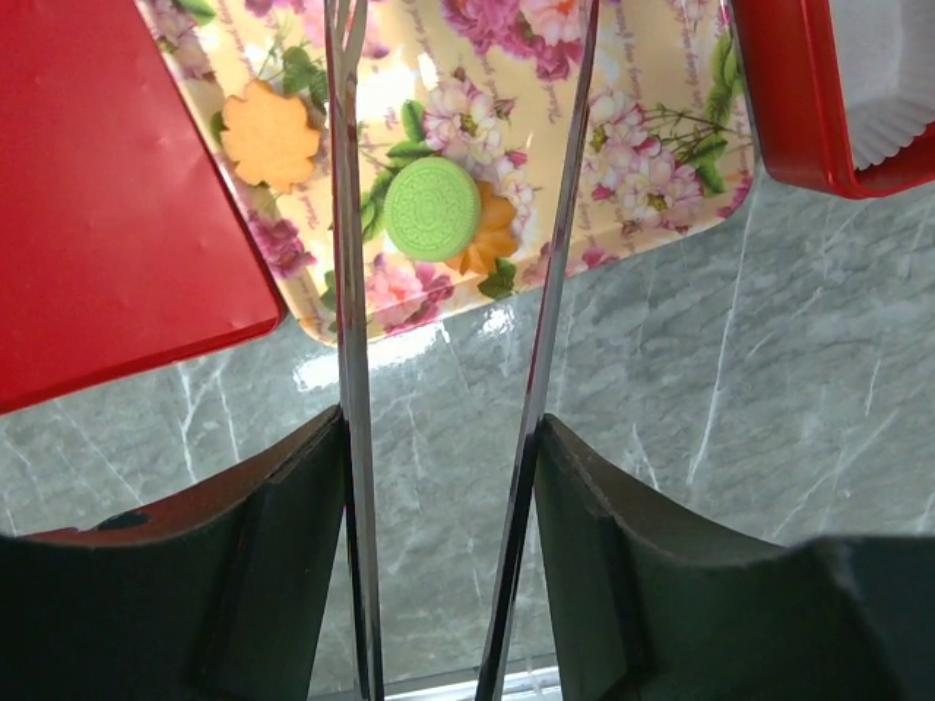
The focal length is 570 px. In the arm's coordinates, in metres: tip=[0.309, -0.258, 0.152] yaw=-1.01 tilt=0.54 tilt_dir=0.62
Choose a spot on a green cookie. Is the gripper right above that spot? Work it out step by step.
Green cookie: pixel (436, 209)
Where the gripper would land: (465, 304)
Gap right in the image ~ -0.013 m
Gap up in the image ~ 0.043 m
Image right, in the arm's axes = (cos(yaw), sin(yaw)) = (cos(-1.01), sin(-1.01)) = (0.532, -0.847)
Image up, in the arm's axes = (-sin(yaw), cos(yaw)) = (0.847, 0.532)
Move = gap right * image right + gap up * image up = -0.013 * (0.532, -0.847) + 0.043 * (0.847, 0.532) = (0.030, 0.034) m
Target = tip + move = (0.309, -0.258) + (0.030, 0.034) = (0.339, -0.224) m
Distance to move = sqrt(0.030**2 + 0.034**2) = 0.045 m
Lined up (within 0.02 m)? 0.045 >= 0.02, so no
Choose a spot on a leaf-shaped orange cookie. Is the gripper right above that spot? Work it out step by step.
Leaf-shaped orange cookie: pixel (269, 135)
Where the gripper would land: (465, 304)
Gap right in the image ~ -0.083 m
Gap up in the image ~ 0.072 m
Image right, in the arm's axes = (cos(yaw), sin(yaw)) = (cos(-1.01), sin(-1.01)) = (0.532, -0.847)
Image up, in the arm's axes = (-sin(yaw), cos(yaw)) = (0.847, 0.532)
Move = gap right * image right + gap up * image up = -0.083 * (0.532, -0.847) + 0.072 * (0.847, 0.532) = (0.017, 0.109) m
Target = tip + move = (0.309, -0.258) + (0.017, 0.109) = (0.326, -0.149) m
Distance to move = sqrt(0.017**2 + 0.109**2) = 0.110 m
Lined up (within 0.02 m)? 0.110 >= 0.02, so no
